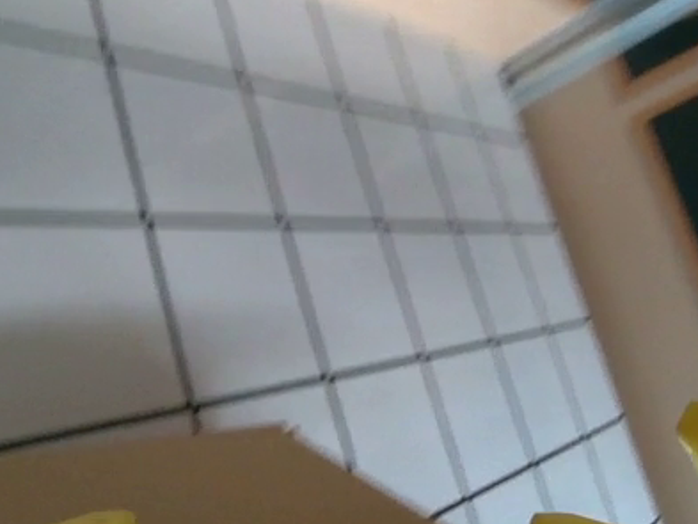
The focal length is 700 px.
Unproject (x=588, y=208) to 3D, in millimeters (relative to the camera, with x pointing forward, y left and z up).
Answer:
(761, -255, 56)

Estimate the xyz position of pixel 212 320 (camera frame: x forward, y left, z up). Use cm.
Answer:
(37.2, 7.3, -3.1)

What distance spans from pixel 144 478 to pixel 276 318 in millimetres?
163

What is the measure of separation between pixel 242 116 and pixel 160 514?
0.918ft

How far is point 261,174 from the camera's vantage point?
1.448ft

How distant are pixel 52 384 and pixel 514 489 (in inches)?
14.04

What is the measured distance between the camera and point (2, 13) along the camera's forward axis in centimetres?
34.5

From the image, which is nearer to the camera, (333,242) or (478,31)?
(333,242)

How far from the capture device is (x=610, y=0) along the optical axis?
711 mm

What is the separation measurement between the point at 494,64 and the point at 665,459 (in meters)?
0.447

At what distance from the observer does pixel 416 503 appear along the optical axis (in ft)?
1.433

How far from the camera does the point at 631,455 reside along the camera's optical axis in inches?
26.95

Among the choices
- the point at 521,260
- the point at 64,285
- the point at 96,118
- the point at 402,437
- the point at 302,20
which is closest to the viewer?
the point at 64,285

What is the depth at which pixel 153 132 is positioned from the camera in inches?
15.35

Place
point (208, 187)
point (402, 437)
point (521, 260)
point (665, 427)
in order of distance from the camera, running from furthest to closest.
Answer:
point (665, 427), point (521, 260), point (402, 437), point (208, 187)

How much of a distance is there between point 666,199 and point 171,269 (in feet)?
1.778

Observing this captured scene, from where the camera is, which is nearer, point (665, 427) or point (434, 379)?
point (434, 379)

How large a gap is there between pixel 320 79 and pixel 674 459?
1.677ft

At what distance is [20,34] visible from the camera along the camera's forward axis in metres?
0.348

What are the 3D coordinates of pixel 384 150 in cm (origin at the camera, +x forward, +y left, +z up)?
(55.6, -2.7, 8.7)

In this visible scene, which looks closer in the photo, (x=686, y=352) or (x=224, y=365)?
(x=224, y=365)

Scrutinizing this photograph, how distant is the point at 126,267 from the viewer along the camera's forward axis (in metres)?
0.346

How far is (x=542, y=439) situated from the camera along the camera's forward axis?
57.6 centimetres
